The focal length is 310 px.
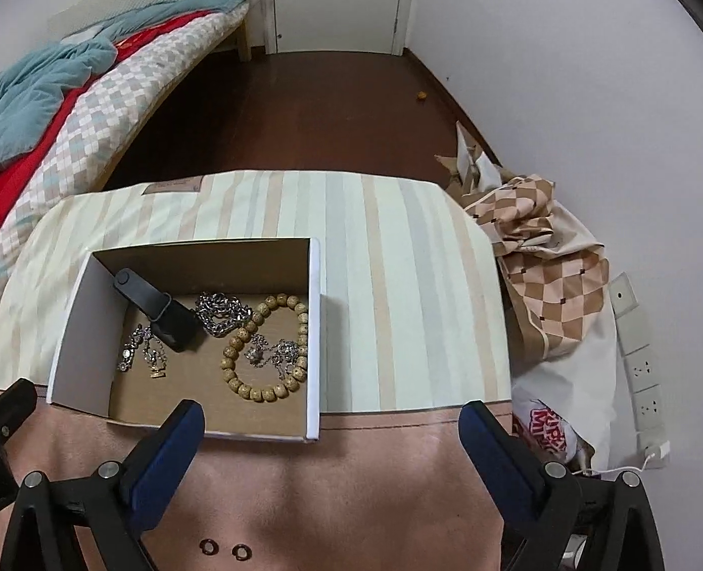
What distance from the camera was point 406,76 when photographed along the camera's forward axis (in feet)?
4.968

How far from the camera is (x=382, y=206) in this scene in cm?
29.6

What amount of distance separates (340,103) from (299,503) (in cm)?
146.2

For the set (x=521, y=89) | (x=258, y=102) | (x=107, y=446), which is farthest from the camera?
(x=258, y=102)

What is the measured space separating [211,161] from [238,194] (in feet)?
2.854

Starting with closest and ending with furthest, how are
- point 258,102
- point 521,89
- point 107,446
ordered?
point 107,446 → point 521,89 → point 258,102

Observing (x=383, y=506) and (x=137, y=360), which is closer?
(x=383, y=506)

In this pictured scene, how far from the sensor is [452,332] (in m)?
0.240

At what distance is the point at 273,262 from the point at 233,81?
67.72 inches

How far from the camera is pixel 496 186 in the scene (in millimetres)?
717

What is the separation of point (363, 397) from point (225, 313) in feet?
0.404

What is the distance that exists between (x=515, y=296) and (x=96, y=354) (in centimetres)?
59.1

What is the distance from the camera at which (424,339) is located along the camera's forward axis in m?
0.235

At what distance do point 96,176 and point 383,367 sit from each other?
1.824ft

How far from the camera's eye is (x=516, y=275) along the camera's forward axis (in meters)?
0.615

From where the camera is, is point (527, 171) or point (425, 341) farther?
point (527, 171)

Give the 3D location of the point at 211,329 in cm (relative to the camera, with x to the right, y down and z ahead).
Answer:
(-10.7, 3.2, 21.9)

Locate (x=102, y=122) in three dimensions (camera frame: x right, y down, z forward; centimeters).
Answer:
(-46.5, -33.4, 39.3)

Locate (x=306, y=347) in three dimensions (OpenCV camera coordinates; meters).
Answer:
(-0.031, 0.043, 0.214)

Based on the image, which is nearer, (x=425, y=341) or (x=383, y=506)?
(x=383, y=506)

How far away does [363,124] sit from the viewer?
1.165 metres

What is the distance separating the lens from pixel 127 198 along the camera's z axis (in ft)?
0.940

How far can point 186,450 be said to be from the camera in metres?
0.079
